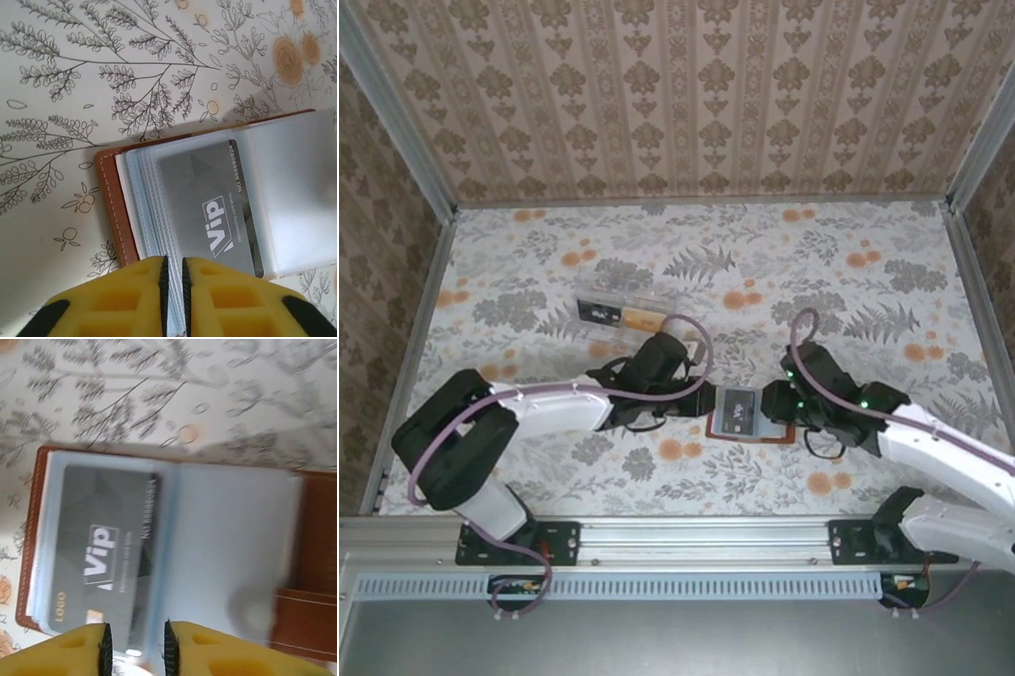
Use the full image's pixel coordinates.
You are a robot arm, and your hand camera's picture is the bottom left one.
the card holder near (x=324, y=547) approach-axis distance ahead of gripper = 0.055 m
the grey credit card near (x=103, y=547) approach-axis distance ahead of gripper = 0.082 m
